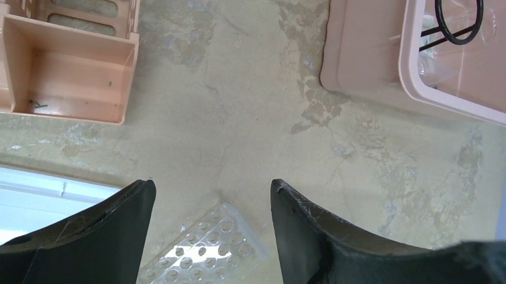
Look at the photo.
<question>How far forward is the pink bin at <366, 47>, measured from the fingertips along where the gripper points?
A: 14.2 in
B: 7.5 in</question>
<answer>B</answer>
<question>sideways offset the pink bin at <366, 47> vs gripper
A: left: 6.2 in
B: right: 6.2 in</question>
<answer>B</answer>
